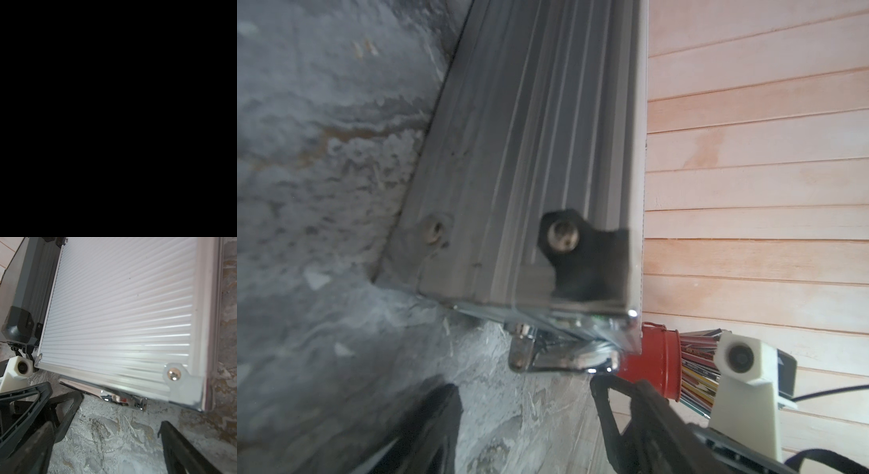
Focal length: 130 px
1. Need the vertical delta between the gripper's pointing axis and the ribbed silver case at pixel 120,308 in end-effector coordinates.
up by 0.070 m
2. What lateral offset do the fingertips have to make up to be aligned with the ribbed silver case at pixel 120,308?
right by 0.009 m
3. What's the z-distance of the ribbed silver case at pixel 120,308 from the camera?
0.108 m
